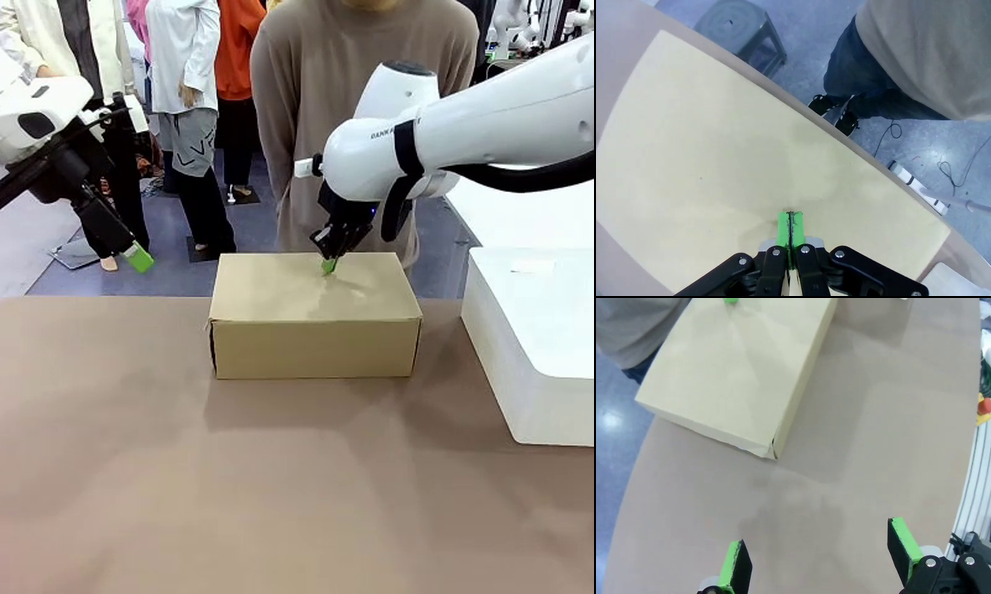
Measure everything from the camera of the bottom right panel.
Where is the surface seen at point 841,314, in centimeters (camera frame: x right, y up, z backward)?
(9.6, 27.4, -48.1)

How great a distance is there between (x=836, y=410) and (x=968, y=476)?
1.287ft

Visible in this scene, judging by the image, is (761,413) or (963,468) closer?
(761,413)

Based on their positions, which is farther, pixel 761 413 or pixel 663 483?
pixel 663 483

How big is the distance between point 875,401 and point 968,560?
15.62 inches

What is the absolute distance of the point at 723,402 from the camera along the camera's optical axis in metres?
0.316

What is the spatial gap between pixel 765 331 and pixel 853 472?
260 millimetres

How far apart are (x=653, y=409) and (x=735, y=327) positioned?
6.57 inches

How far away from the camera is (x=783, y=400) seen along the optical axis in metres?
0.318

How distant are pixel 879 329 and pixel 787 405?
307 millimetres

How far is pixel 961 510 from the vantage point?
20.27 inches

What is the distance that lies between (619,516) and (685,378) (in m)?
0.300

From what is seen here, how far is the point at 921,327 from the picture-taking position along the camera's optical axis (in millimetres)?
482

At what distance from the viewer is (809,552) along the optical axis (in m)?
0.393

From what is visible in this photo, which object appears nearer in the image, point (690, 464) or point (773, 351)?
point (773, 351)

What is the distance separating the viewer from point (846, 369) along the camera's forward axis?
455 millimetres

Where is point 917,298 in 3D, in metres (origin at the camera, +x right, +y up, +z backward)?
(0.293, 0.361, -0.500)

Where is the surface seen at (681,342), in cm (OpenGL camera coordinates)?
(-16.3, 15.3, -33.4)

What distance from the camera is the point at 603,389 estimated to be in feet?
4.534

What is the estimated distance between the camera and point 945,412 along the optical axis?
44.4 cm

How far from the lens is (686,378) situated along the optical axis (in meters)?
0.323
